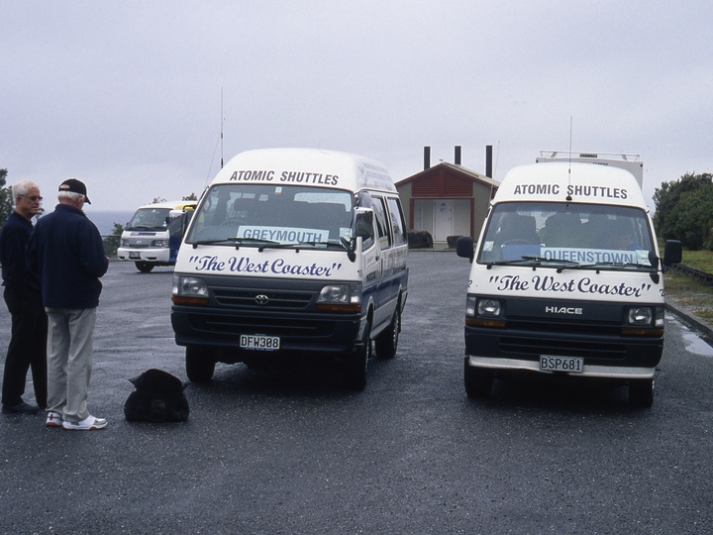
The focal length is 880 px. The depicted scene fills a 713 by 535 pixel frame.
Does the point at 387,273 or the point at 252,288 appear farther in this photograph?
the point at 387,273

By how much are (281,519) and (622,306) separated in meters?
4.22

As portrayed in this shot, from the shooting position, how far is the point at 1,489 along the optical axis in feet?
17.8

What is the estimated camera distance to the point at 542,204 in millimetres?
8921

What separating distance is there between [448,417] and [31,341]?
3.64 m

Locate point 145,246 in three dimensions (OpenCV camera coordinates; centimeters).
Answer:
(-688, -69, 2874)

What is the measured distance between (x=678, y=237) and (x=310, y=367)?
4101 centimetres

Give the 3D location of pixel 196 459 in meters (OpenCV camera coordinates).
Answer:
(-1.13, 1.35, 6.22)

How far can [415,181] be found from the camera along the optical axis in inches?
2371

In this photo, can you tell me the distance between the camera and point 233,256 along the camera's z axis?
28.0 feet

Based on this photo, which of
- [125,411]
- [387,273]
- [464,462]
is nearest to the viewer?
[464,462]

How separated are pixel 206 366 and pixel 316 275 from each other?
64.1 inches

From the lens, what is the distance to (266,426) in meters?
7.30

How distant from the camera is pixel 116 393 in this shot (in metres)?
8.50

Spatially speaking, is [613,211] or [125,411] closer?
[125,411]

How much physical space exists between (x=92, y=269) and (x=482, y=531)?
3760 mm

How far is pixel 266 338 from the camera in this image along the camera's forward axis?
8379 mm

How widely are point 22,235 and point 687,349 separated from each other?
9.37 meters

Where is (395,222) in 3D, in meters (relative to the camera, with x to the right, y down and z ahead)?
(0.53, -0.61, 11.86)

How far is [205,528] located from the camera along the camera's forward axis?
4789mm

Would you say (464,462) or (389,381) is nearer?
(464,462)

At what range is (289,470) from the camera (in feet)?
19.7

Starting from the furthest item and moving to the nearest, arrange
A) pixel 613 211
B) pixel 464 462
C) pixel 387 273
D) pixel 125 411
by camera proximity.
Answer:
pixel 387 273 > pixel 613 211 > pixel 125 411 > pixel 464 462
